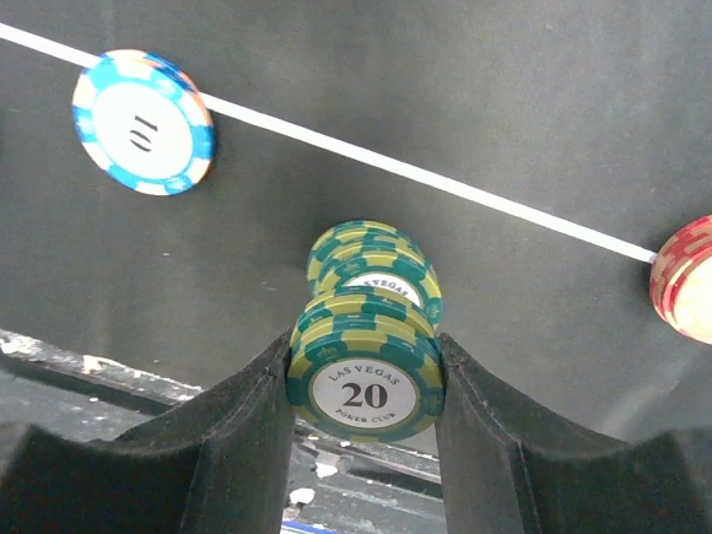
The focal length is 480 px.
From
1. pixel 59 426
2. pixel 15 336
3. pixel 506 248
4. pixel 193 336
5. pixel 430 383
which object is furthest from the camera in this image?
pixel 59 426

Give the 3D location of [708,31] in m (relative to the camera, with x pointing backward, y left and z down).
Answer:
(-0.121, -0.091, -0.061)

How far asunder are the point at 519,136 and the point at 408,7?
48mm

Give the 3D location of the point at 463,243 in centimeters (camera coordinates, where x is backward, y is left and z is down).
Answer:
(-16.4, -3.7, -0.8)

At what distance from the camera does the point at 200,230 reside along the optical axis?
17.4 cm

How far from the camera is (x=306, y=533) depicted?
0.288 m

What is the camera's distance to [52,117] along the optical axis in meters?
0.156

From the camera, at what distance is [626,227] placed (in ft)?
0.504

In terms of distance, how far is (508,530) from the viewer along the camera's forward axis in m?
0.065

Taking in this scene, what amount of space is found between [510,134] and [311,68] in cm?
6.1

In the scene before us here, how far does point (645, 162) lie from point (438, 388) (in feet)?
0.306

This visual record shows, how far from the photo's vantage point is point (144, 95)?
138 mm

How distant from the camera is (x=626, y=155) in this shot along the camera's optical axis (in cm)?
14.1

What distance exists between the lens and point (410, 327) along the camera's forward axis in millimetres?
120

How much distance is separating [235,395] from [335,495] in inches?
7.95

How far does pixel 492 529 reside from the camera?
2.89 inches

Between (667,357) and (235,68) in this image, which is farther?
(667,357)

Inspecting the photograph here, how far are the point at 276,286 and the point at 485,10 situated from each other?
114 mm

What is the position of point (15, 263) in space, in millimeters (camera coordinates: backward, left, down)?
(-192, 134, -1)

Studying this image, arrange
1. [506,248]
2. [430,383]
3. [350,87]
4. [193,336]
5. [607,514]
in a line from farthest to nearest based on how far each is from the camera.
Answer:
[193,336], [506,248], [350,87], [430,383], [607,514]

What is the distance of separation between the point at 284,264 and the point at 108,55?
8.3 cm

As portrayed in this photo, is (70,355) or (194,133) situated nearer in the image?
(194,133)

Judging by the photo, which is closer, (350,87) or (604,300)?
(350,87)
